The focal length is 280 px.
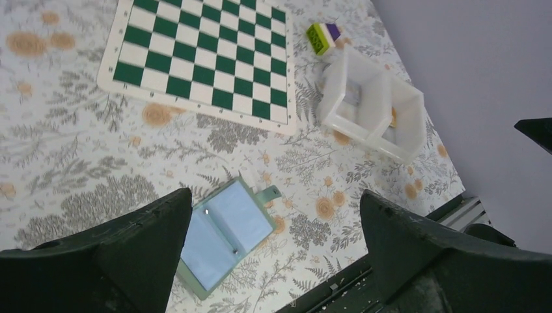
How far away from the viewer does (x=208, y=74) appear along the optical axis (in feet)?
1.602

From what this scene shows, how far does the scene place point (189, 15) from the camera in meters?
0.511

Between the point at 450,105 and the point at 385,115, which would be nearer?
the point at 385,115

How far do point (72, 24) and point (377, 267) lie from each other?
507 millimetres

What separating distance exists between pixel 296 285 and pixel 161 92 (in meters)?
0.367

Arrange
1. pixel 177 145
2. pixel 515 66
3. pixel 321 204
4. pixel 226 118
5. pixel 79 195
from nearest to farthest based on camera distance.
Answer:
pixel 79 195
pixel 177 145
pixel 226 118
pixel 321 204
pixel 515 66

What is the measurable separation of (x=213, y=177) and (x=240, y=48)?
0.268m

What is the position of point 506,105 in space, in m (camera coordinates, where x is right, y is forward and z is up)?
(0.563, 0.680, 0.133)

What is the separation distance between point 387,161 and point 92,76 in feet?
1.925

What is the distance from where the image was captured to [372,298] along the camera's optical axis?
0.495 meters

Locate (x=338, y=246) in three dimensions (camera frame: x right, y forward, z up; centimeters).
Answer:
(10.9, 49.8, -15.5)

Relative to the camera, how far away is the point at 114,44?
1.389 ft

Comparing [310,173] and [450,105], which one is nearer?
[310,173]

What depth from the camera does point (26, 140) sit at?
0.333 metres

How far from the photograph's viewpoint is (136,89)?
1.369ft

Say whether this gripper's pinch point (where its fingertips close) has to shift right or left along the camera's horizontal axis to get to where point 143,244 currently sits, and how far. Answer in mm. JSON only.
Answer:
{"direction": "left", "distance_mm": 44}

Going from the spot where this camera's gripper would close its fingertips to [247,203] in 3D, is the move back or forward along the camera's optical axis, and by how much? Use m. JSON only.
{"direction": "forward", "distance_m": 0.278}

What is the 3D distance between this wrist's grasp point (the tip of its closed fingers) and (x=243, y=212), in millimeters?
280

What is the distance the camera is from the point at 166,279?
116mm

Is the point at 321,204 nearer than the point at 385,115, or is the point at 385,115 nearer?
the point at 321,204

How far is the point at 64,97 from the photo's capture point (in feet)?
1.206

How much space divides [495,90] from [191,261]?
2.609ft

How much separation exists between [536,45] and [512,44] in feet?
0.137

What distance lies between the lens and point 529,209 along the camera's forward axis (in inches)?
27.25

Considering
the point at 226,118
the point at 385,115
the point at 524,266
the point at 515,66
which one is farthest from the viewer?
the point at 515,66

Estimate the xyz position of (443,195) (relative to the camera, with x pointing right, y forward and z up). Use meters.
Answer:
(0.423, 0.706, -0.091)

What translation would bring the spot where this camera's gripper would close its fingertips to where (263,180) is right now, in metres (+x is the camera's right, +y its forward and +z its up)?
(-0.020, 0.323, -0.016)
